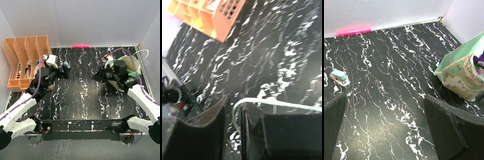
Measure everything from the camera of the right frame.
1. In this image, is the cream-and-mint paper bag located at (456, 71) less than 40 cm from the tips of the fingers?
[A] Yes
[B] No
[A] Yes
